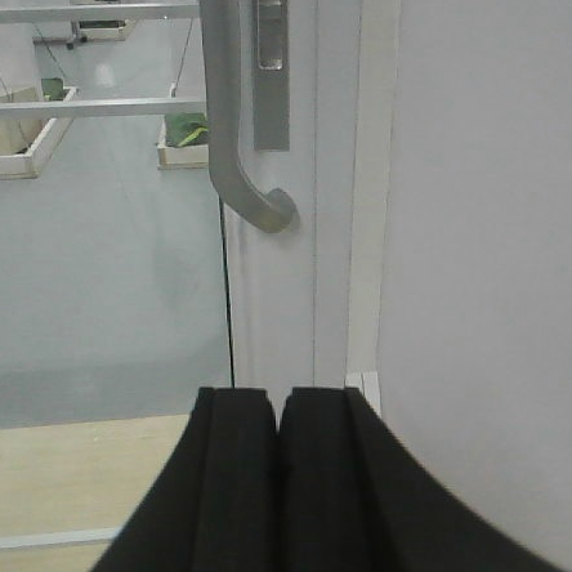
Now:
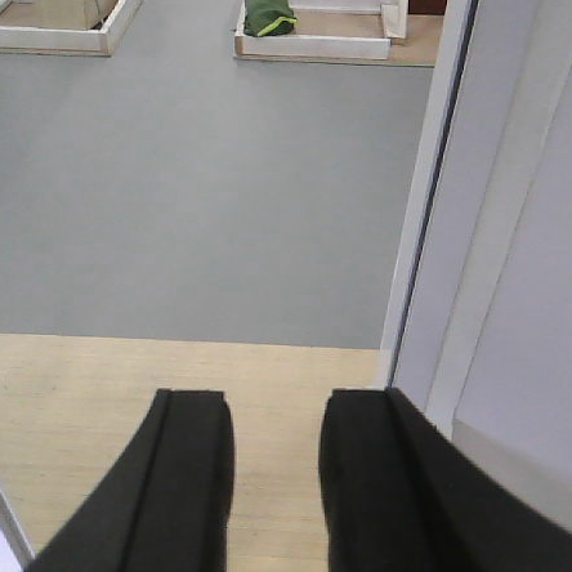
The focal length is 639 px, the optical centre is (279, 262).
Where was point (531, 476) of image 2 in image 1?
[465, 420]
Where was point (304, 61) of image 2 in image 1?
hidden
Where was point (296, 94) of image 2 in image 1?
hidden
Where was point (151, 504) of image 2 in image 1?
on the gripper
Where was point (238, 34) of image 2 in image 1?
[161, 146]
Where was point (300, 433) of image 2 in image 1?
hidden
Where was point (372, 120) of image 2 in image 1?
hidden
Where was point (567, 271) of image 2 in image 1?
[450, 179]
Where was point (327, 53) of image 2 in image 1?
hidden
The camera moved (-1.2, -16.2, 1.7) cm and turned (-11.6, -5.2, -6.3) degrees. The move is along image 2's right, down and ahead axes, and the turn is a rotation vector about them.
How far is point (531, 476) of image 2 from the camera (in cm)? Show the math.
Same point in image 1: (465, 420)
Lens distortion: small
Corrected for the turn = (465, 420) rotated by (11.6, 5.2, 6.3) degrees = (511, 313)
Disparity in y = 313 - 476 = -163 px
Pixels from centre = 313 - 262 = 51 px
Depth = (focal length * move down - pixels from centre * move ahead) / disparity = (639 * (-16.2) - 51 * 1.7) / (-163) = (-10351.8 - 86.7) / (-163) = -10438.5 / (-163) = 64.0 cm
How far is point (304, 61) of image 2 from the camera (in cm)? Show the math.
Same point in image 1: hidden, so can't triangulate
Depth ≈ 269.5 cm
